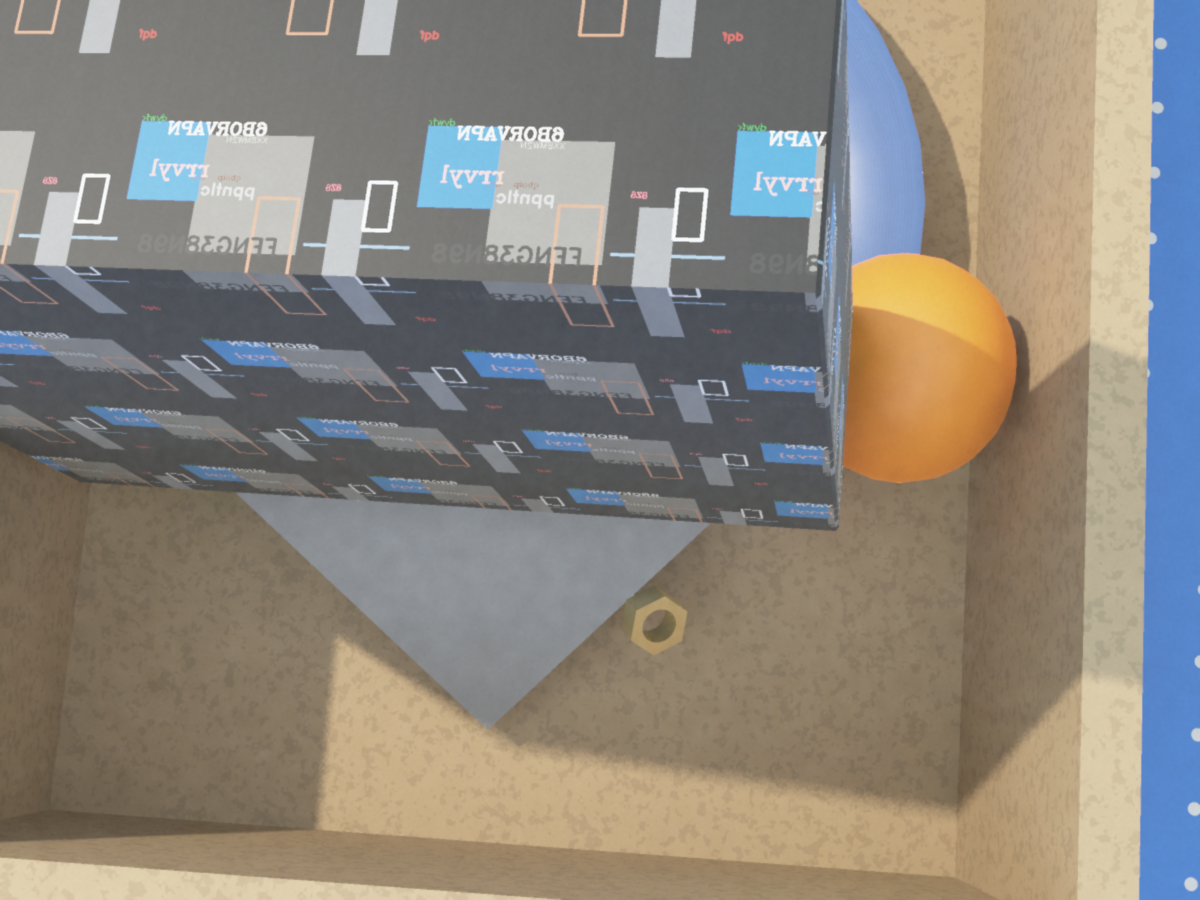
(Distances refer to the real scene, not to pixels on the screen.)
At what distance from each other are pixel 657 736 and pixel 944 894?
0.10 m

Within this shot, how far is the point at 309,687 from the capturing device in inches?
18.34

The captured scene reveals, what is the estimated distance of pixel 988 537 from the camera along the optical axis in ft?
1.47

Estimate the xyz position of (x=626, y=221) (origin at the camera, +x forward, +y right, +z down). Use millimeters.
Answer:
(241, 4, -36)

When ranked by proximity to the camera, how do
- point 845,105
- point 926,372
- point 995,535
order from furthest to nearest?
point 995,535
point 926,372
point 845,105

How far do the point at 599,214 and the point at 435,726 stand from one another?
0.26 meters

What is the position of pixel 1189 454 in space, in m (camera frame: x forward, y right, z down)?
(0.481, 0.185, 0.001)

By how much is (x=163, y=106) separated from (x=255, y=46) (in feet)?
0.06

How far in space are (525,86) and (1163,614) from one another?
1.019 ft

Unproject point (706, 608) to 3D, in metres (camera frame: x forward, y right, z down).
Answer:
(0.470, 0.033, 0.049)

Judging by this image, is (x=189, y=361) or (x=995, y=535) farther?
(x=995, y=535)

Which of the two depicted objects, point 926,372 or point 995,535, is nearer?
point 926,372

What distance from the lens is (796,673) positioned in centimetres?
46.7

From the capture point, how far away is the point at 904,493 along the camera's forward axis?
47.6 centimetres

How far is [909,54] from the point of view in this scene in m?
0.50

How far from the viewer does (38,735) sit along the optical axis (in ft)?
1.46

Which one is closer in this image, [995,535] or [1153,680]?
[995,535]

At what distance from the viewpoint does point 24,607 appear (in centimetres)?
42.8

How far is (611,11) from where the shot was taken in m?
0.25

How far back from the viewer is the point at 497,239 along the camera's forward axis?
9.61 inches

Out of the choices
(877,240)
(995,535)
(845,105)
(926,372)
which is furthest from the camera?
(877,240)

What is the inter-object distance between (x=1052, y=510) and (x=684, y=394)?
0.14 m

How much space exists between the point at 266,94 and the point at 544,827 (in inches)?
10.57
